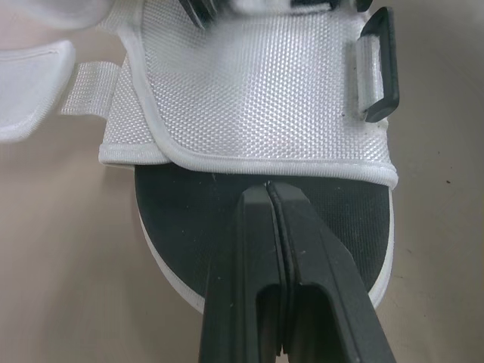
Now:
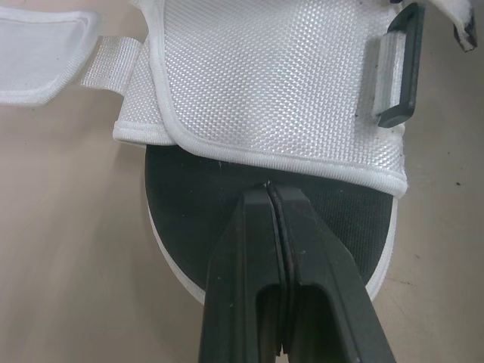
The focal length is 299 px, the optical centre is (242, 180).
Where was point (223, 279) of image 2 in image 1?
on the gripper
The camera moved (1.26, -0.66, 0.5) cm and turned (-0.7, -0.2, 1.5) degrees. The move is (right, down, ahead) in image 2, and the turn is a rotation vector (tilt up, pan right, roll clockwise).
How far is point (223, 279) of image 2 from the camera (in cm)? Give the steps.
Same point in image 1: it moves with the camera, so can't triangulate
Estimated depth: about 5.8 cm
